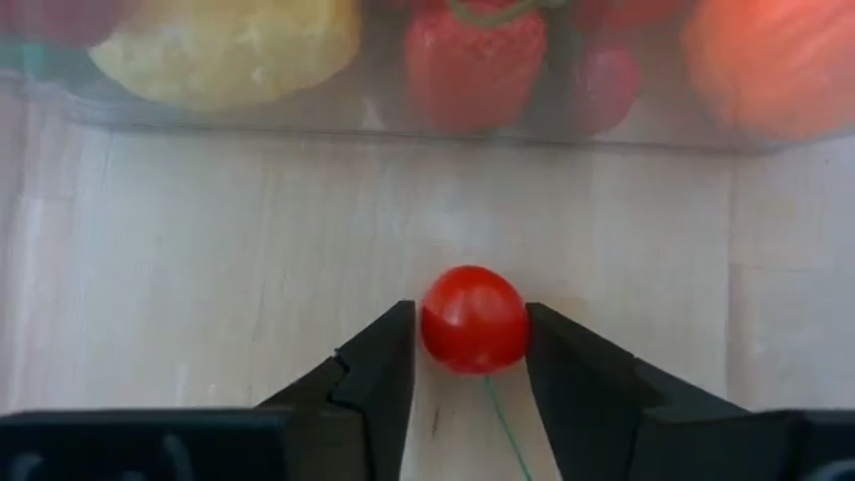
In the robot's view, is the red ball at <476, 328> narrower than 4.9 cm? (yes/no)
yes
Is a finger opening of 1 cm too small for the small strawberry at <473, 64>? (yes/no)
yes
Up or down in the image: which way must the small strawberry at <473, 64> move to reach the red ball?
down
